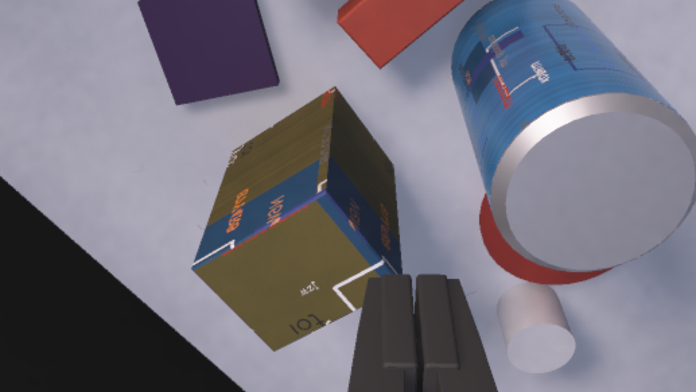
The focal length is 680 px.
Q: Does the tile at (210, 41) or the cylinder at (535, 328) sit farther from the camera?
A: The cylinder
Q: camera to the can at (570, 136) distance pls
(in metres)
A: 0.201 m
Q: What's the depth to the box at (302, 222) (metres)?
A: 0.248 m
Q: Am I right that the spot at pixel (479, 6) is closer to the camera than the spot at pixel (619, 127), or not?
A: Nope
